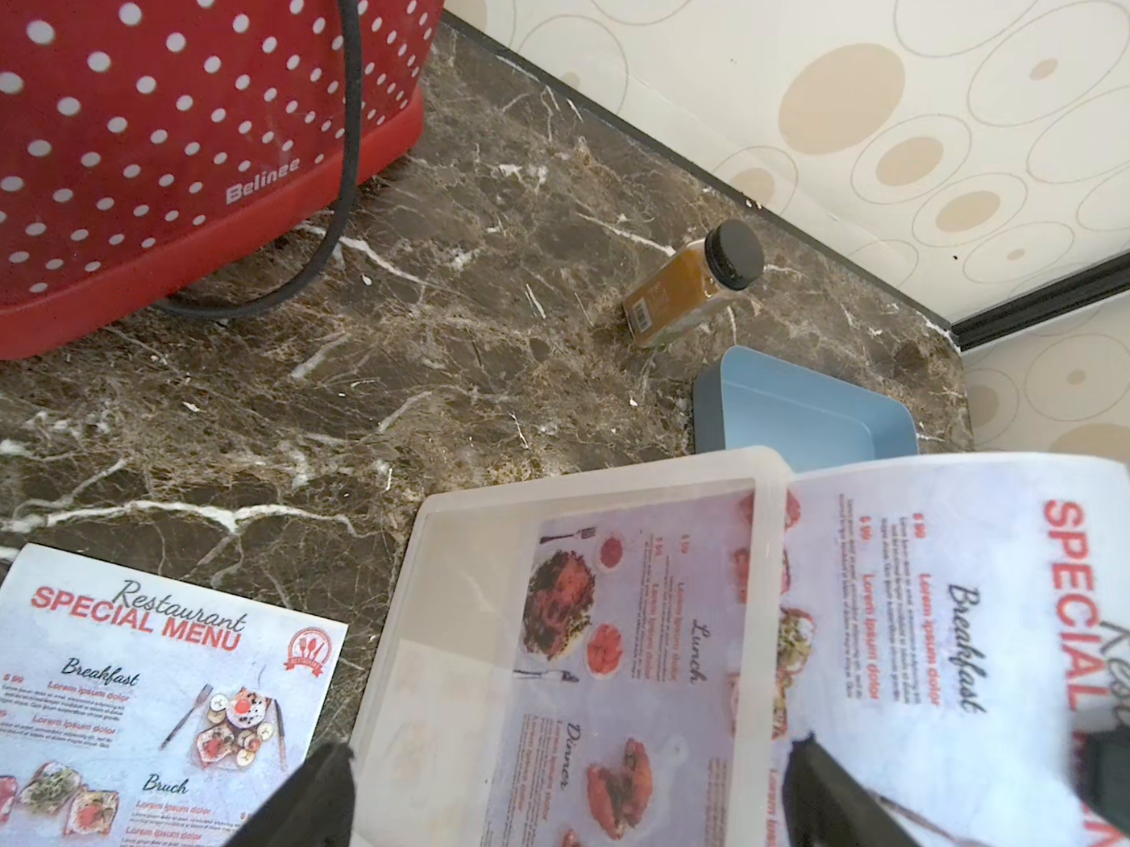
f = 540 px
the red polka-dot toaster depth value	17.5 cm.
the small bottle width across	4.7 cm.
camera depth of the small bottle	35.7 cm.
